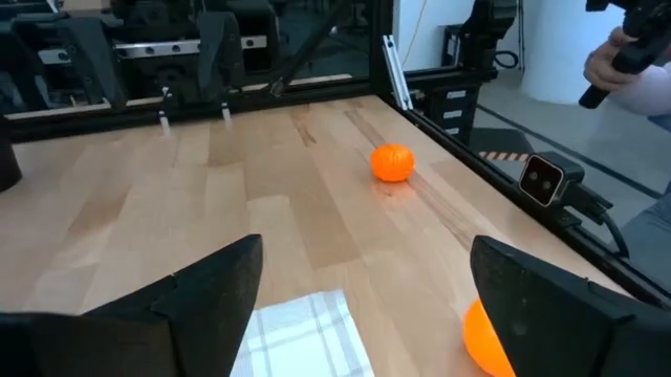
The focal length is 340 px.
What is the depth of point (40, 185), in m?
0.444
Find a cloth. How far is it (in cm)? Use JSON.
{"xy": [301, 341], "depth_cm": 23.2}
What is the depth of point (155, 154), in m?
0.511
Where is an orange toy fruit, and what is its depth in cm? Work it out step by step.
Pixel: (392, 157)
Edges: (371, 162), (414, 162)
Size in pixels = 414 - 371 = 43 px
True size: about 5.1 cm
Depth = focal length * true size / size in pixels = 340 * 5.1 / 43 = 40.3 cm
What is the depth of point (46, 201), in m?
0.411
